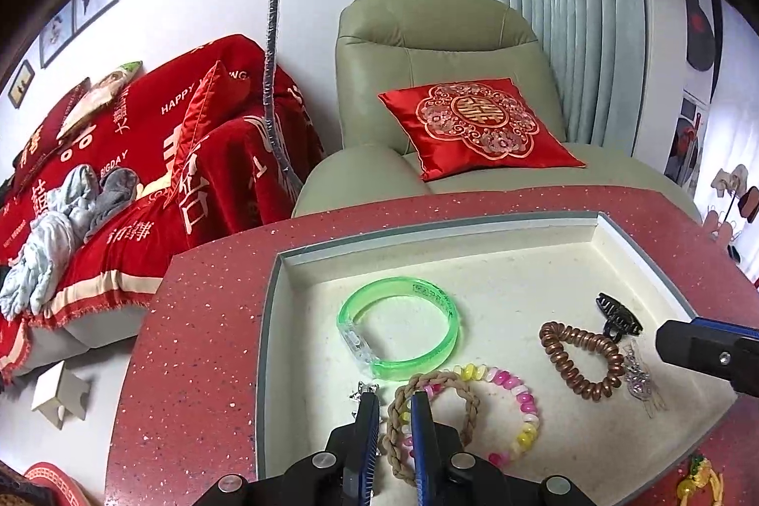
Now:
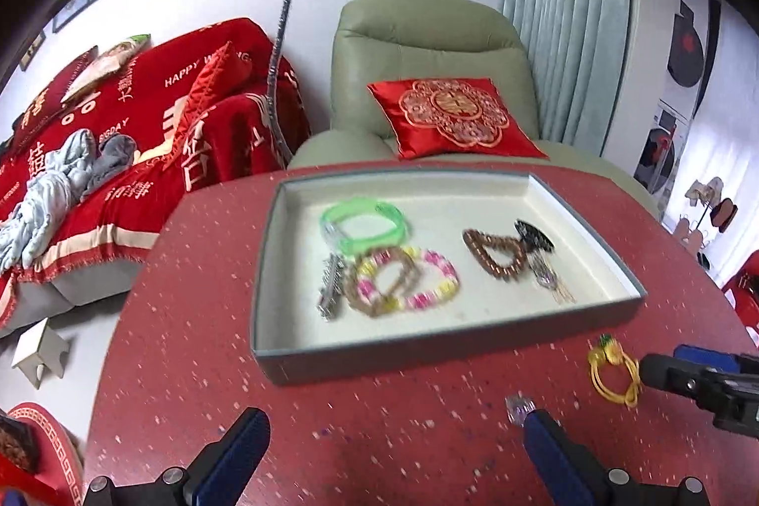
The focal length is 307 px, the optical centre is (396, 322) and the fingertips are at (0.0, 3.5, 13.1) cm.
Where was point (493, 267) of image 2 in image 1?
[582, 386]
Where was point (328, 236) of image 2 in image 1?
[352, 350]
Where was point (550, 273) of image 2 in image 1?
[642, 376]
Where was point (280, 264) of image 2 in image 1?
[288, 394]
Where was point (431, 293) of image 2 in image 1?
[508, 449]
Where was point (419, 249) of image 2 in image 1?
[485, 368]
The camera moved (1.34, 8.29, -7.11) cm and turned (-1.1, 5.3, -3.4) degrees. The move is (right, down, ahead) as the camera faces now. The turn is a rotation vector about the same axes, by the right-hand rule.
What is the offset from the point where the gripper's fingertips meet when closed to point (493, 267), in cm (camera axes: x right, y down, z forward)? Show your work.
In image 1: (582, 386)
Lens distortion: too large to triangulate
Depth ≈ 23.1 cm
Right of the camera ≈ 7.7 cm
Down from the camera ≈ -4.3 cm
Offset = (right, down, depth) - fingertips = (7.7, -4.3, 23.1) - (0.0, 3.5, 13.1) = (7.7, -7.8, 10.0) cm
Between the fingers? no
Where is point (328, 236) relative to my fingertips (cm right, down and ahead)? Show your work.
In image 1: (352, 350)
Lens distortion: small
With the camera's turn undone = (352, 350) rotated by (1.1, -5.3, 3.4) degrees = (321, 341)
Disparity in y = 341 - 236 = 105 px
Pixels from centre = 341 - 322 = 19 px
Depth = (focal length · move down - pixels from centre · move ahead) / disparity = (307 · 8.29 - 19 · (-7.11)) / 105 = (2545.03 - (-135.09)) / 105 = 2680.12 / 105 = 25.5 cm
Right of the camera ≈ -5.9 cm
Down from the camera ≈ -7.5 cm
Offset = (right, down, depth) - fingertips = (-5.9, -7.5, 25.5) - (0.0, 3.5, 13.1) = (-5.9, -11.0, 12.4) cm
Between the fingers? no
